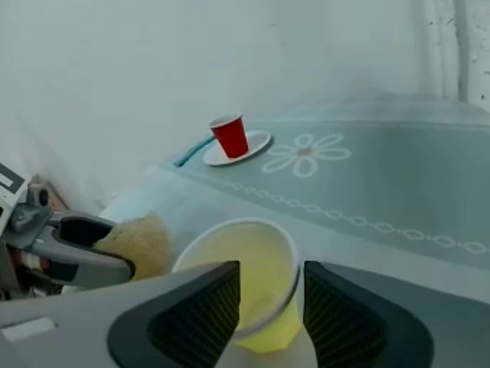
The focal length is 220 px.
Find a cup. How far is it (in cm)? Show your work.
Position in the image: (226, 128)
Edge pixels: (224, 116), (234, 157)
Span in pixels = √((234 - 224)² + (157 - 116)²) = 42 px
Real span ≈ 8.5 cm
Distance = focal length × real span / span in pixels = 220 × 8.5 / 42 = 44.5 cm
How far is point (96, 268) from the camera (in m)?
0.153
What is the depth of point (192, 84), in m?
0.904
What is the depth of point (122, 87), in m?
0.930
